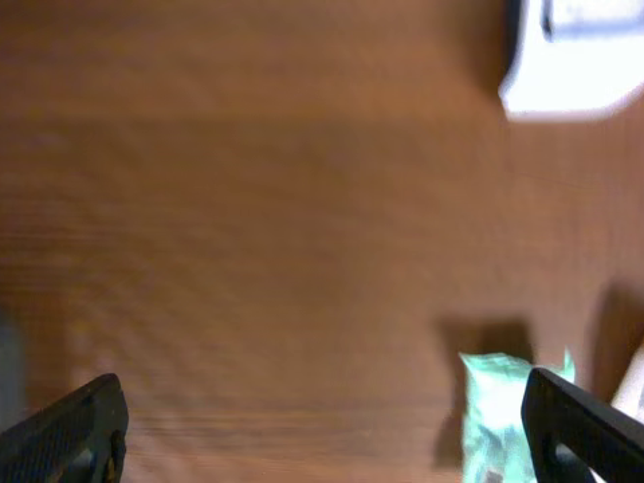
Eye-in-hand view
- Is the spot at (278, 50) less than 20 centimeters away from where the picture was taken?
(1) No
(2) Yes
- (1) No
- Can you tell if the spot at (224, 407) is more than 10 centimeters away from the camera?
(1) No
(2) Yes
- (2) Yes
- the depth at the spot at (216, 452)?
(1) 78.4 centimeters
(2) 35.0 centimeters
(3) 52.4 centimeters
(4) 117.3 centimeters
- (2) 35.0 centimeters
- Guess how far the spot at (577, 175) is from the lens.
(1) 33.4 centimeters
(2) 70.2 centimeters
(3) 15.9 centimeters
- (1) 33.4 centimeters
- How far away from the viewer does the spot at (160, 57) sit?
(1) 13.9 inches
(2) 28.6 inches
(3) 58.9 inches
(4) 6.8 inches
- (1) 13.9 inches
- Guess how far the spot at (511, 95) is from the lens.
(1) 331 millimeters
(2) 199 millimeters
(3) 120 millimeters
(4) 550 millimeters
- (1) 331 millimeters
